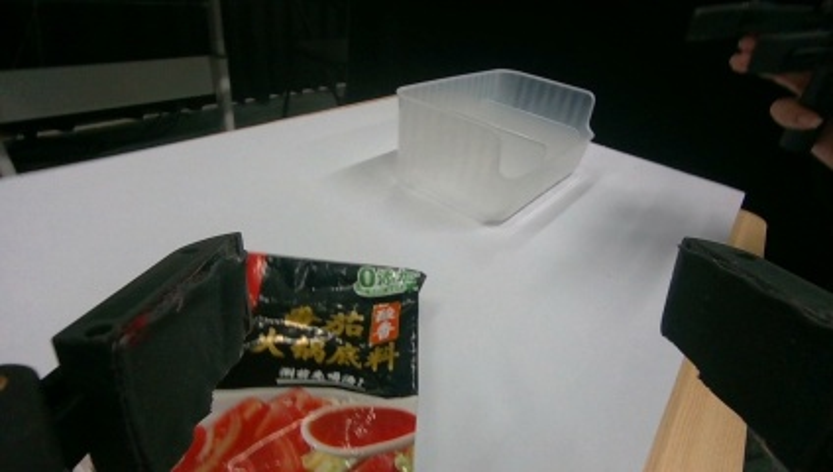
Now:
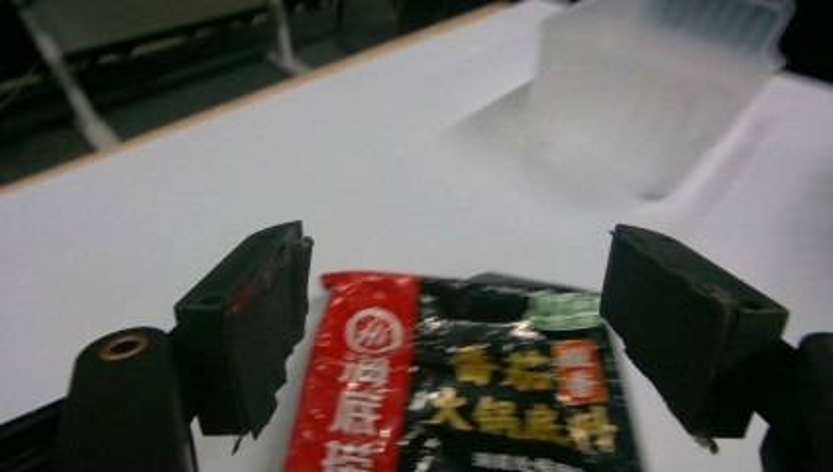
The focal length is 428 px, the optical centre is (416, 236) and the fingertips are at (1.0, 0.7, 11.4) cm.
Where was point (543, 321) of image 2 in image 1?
[365, 290]
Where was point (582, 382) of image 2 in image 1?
[384, 329]
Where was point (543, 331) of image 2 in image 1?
[363, 297]
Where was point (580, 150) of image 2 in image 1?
[437, 188]
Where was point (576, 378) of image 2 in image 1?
[381, 327]
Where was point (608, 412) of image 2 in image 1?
[395, 345]
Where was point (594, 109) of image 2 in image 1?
[440, 154]
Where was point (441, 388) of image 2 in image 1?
[267, 329]
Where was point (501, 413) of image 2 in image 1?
[313, 347]
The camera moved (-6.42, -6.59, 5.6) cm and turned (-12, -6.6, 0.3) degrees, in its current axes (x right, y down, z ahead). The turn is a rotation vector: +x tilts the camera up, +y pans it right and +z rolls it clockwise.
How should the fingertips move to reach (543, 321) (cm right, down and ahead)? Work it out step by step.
Same point in image 1: (365, 290)
Lens distortion: small
Without the rotation = (365, 290) rotated by (12, 6.6, -0.3) degrees = (415, 200)
Shift in x = 415 - 543 = -128 px
Pixels from centre = 415 - 416 = -1 px
Depth = (focal length × move right - pixels from centre × move ahead) / shift = (428 × (-6.42) - (-1) × 5.6) / (-128) = (-2747.76 - (-5.6)) / (-128) = -2742.16 / (-128) = 21.4 cm
Right of the camera = (x - centre x) × depth / focal length = (543 - 416) × 21.4 / 428 = 6.3 cm
Down from the camera = (y - centre y) × depth / focal length = (321 - 236) × 21.4 / 428 = 4.2 cm
From the fingertips = (right, down, depth) - fingertips = (6.3, 4.2, 21.4) - (1.0, 0.7, 11.4) = (5.3, 3.5, 10.0) cm
Between the fingers? no
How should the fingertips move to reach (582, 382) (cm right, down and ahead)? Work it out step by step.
Same point in image 1: (384, 329)
Lens distortion: small
Without the rotation = (384, 329) rotated by (12, 6.6, -0.3) degrees = (434, 238)
Shift in x = 434 - 582 = -148 px
Pixels from centre = 434 - 416 = 18 px
Depth = (focal length × move right - pixels from centre × move ahead) / shift = (428 × (-6.42) - 18 × 5.6) / (-148) = (-2747.76 - 100.8) / (-148) = -2848.56 / (-148) = 19.2 cm
Right of the camera = (x - centre x) × depth / focal length = (582 - 416) × 19.2 / 428 = 7.4 cm
Down from the camera = (y - centre y) × depth / focal length = (382 - 236) × 19.2 / 428 = 6.5 cm
From the fingertips = (right, down, depth) - fingertips = (7.4, 6.5, 19.2) - (1.0, 0.7, 11.4) = (6.4, 5.8, 7.8) cm
Between the fingers? no
